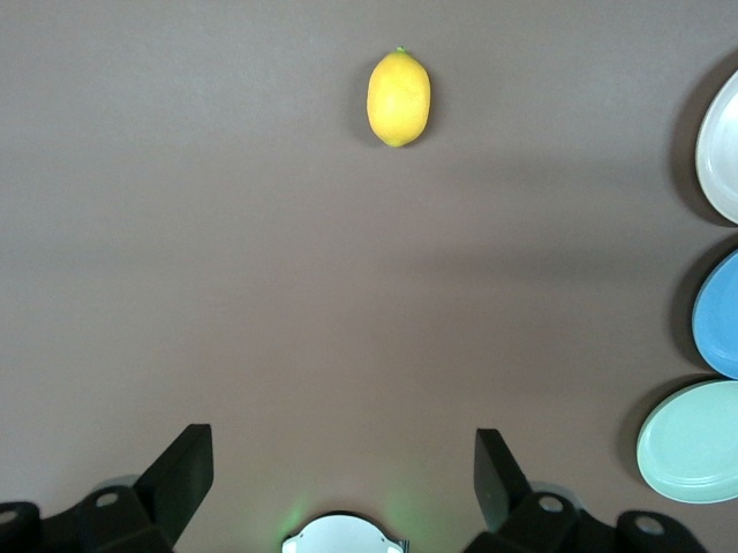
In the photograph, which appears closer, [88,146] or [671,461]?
[88,146]

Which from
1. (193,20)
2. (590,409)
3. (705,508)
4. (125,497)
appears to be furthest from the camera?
(705,508)

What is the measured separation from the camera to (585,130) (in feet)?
1.56

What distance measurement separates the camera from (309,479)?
659mm

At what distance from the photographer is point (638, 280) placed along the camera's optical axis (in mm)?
534

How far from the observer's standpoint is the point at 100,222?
0.53m

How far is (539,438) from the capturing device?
2.029ft

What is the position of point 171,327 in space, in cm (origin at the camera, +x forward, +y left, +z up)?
(57.7, 26.1, -6.0)

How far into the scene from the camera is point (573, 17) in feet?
1.45

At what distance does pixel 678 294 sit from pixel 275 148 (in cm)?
50.9

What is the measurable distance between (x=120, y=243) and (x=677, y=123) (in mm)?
646

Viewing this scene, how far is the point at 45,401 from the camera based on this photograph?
2.055ft

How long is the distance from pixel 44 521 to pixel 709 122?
0.59 meters

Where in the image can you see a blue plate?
(722, 317)

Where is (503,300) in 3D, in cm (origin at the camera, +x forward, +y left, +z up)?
(54.8, -16.0, -2.3)

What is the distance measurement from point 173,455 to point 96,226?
1.656 feet

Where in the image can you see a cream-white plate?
(725, 150)

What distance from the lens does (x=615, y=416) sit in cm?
60.2

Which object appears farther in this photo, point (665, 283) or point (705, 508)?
point (705, 508)

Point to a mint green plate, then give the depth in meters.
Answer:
(691,444), 0.604 meters

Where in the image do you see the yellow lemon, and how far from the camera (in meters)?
(397, 99), 0.422 meters
